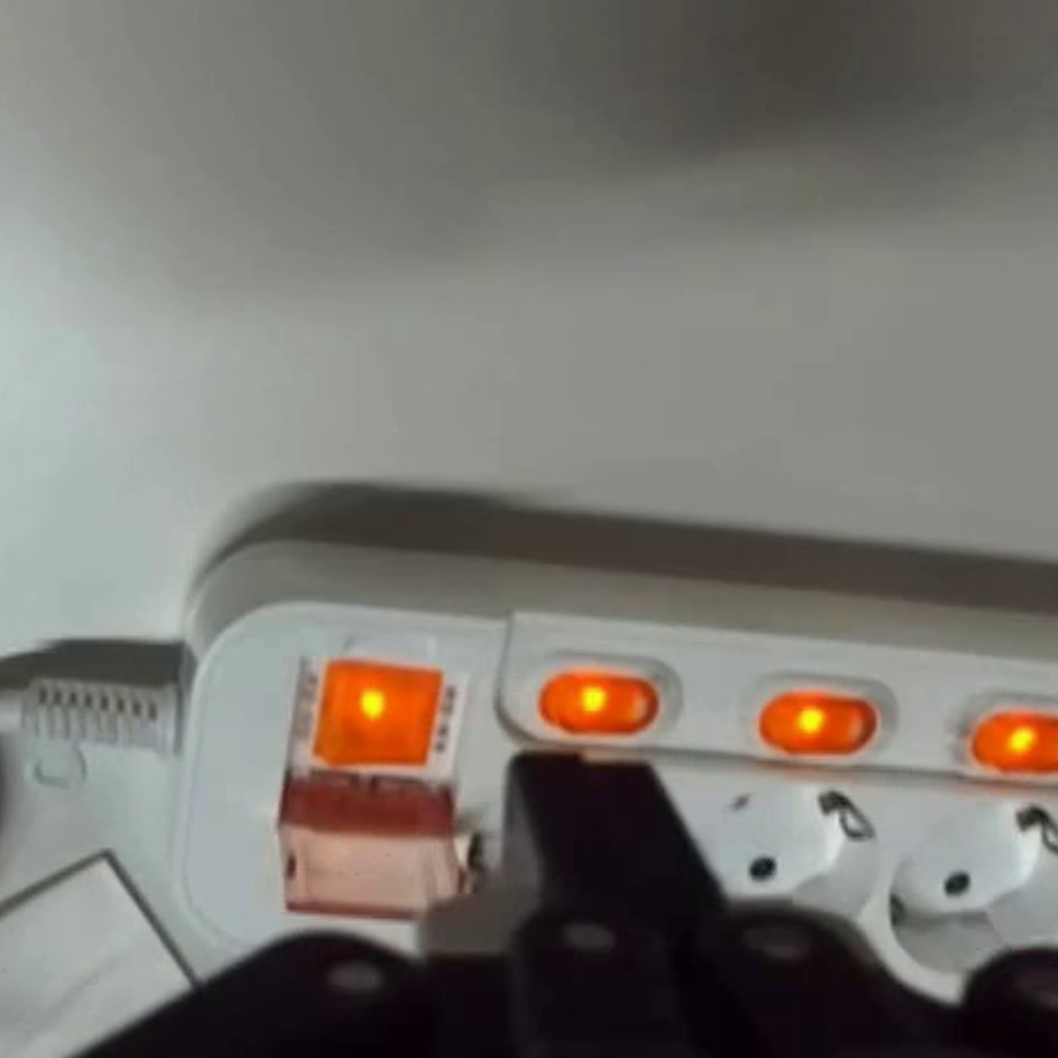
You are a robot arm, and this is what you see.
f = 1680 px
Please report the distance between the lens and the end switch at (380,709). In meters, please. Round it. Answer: 0.31 m
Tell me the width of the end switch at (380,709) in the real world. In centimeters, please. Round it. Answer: 2 cm
